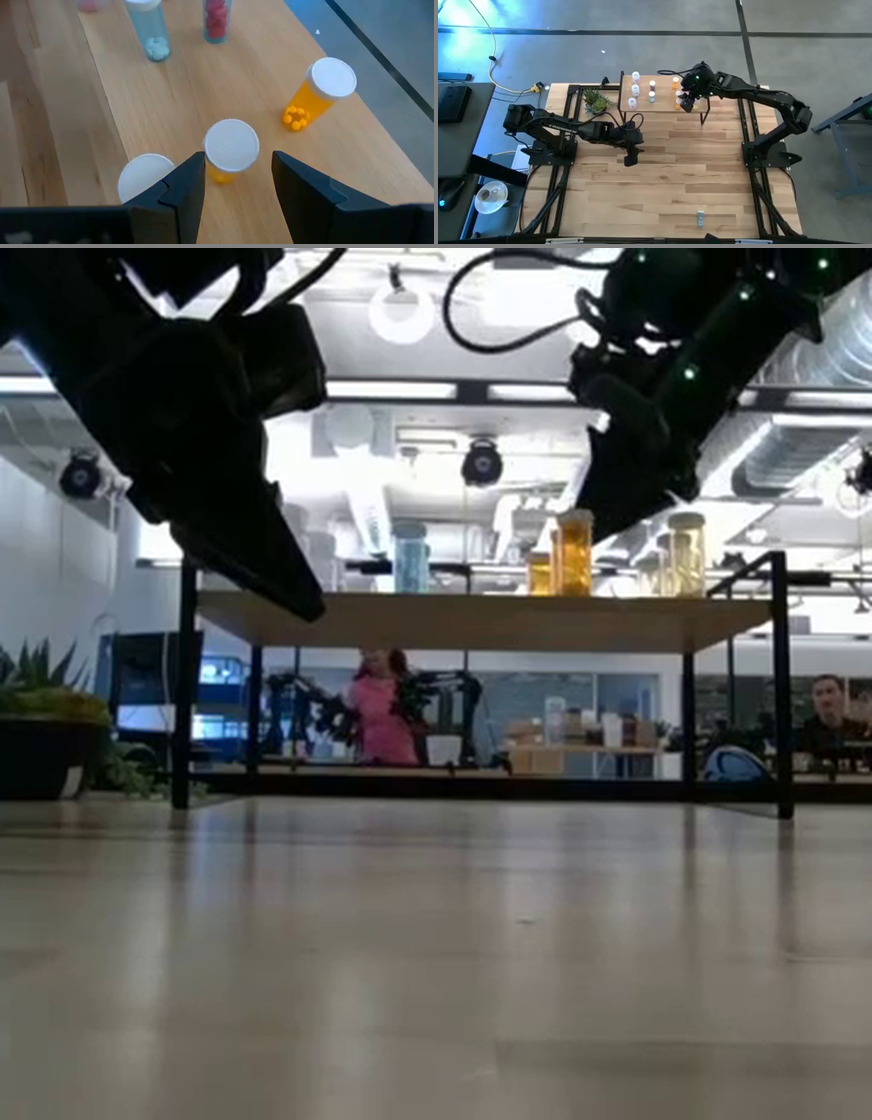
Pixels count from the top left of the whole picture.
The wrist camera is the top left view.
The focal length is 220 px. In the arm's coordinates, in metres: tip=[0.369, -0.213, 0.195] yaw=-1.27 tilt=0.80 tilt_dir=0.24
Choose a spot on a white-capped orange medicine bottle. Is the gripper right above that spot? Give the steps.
White-capped orange medicine bottle: pixel (230, 150)
Spot straight below the gripper: (242, 159)
Offset right in the picture ≈ -0.007 m
Offset up in the picture ≈ 0.001 m
Picture right, in the arm's axes = (cos(yaw), sin(yaw)) = (cos(-1.27), sin(-1.27)) = (0.296, -0.955)
Picture up, in the arm's axes = (-sin(yaw), cos(yaw)) = (0.955, 0.296)
Move = offset right × picture right + offset up × picture up = -0.007 × (0.296, -0.955) + 0.001 × (0.955, 0.296) = (-0.001, 0.007) m
Goal = tip + move = (0.369, -0.213) + (-0.001, 0.007) = (0.368, -0.206) m
Distance to move = √((-0.001)² + 0.007²) = 0.007 m
Lined up (within 0.02 m)? 0.007 < 0.02, so yes
